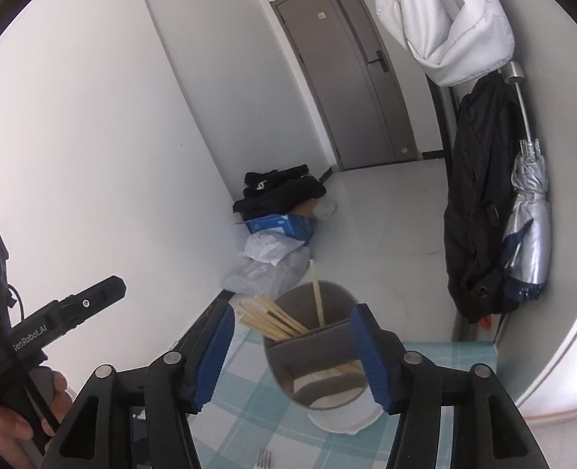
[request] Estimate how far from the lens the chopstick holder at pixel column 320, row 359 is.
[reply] 245 mm
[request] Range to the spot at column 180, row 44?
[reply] 1066 mm
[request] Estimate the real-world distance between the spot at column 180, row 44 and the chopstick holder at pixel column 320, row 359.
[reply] 1654 mm
